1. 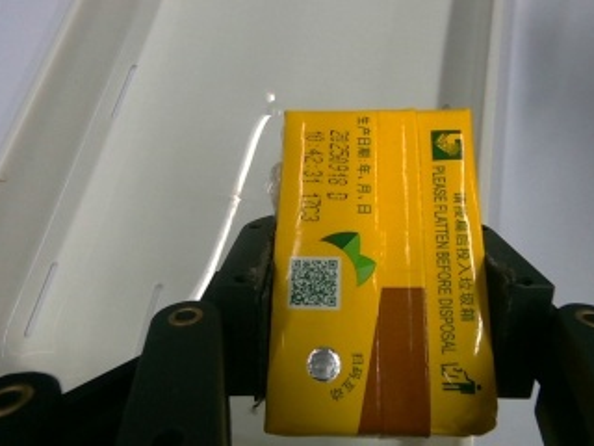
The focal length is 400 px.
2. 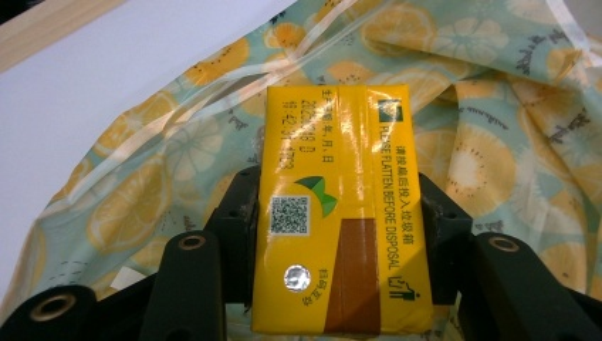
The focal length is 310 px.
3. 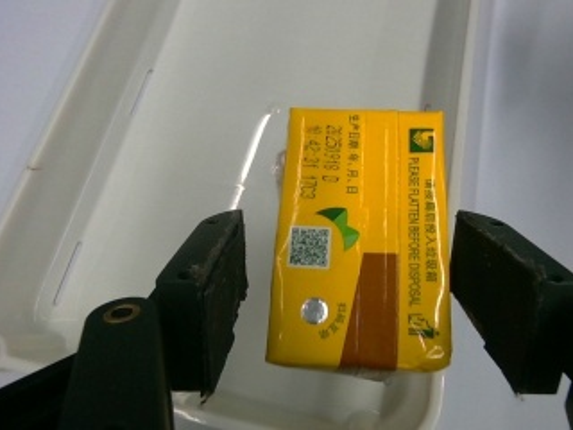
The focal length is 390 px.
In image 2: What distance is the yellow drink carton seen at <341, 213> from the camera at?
6.9 centimeters or so.
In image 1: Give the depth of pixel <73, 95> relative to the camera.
Its depth is about 20.9 centimeters.
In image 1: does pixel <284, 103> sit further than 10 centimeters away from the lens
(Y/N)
Y
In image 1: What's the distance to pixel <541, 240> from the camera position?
Its depth is about 17.6 centimeters.
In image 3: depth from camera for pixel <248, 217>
21.2 centimeters.
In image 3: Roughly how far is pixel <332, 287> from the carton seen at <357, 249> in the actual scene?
Best guess: 1.1 centimeters.
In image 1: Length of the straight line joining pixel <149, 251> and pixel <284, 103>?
That's roughly 10.2 centimeters.
